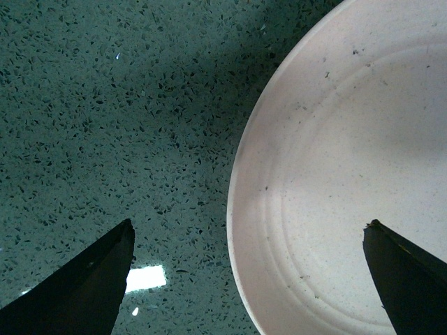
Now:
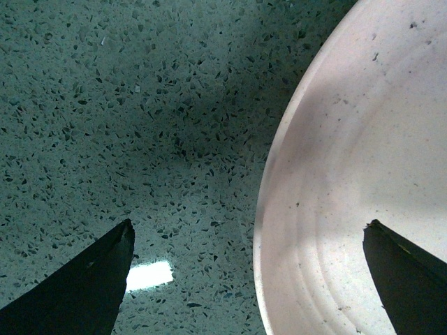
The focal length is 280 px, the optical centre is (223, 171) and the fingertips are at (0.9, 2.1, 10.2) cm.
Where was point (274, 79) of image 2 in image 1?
[250, 90]
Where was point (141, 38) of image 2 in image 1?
[147, 54]
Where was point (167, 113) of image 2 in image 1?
[165, 113]
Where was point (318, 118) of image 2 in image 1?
[282, 120]
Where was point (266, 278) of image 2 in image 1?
[238, 243]
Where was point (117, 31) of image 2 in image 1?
[129, 48]
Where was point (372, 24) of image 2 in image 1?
[321, 50]
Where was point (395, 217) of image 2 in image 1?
[345, 201]
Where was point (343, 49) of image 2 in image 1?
[300, 68]
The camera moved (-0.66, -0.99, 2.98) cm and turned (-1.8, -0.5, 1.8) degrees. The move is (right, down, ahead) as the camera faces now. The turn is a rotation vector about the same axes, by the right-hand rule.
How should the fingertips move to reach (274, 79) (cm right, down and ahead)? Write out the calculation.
Same point in image 1: (250, 90)
Lens distortion: small
Without the rotation = (250, 90) rotated by (1.8, 0.5, -1.8) degrees = (250, 79)
Shift in x = 250 - 274 = -24 px
Pixels from centre = 250 - 223 = 27 px
Depth = (focal length × move right - pixels from centre × move ahead) / shift = (280 × (-0.66) - 27 × 2.98) / (-24) = (-184.8 - 80.46) / (-24) = -265.26 / (-24) = 11.1 cm
Right of the camera = (x - centre x) × depth / focal length = (274 - 223) × 11.1 / 280 = 2.0 cm
Down from the camera = (y - centre y) × depth / focal length = (79 - 171) × 11.1 / 280 = -3.6 cm
Offset = (right, down, depth) - fingertips = (2.0, -3.6, 11.1) - (0.9, 2.1, 10.2) = (1.1, -5.7, 0.9) cm
Between the fingers? no
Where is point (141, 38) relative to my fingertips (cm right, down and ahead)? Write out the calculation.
Same point in image 1: (147, 54)
Lens distortion: small
Without the rotation = (147, 54) rotated by (1.8, 0.5, -1.8) degrees = (145, 46)
Shift in y = 46 - 38 = 8 px, too small to triangulate
Depth by eye ≈ 10.6 cm
Right of the camera = (x - centre x) × depth / focal length = (141 - 223) × 10.6 / 280 = -3.1 cm
Down from the camera = (y - centre y) × depth / focal length = (38 - 171) × 10.6 / 280 = -5.0 cm
Offset = (right, down, depth) - fingertips = (-3.1, -5.0, 10.6) - (0.9, 2.1, 10.2) = (-4.0, -7.1, 0.4) cm
Between the fingers? no
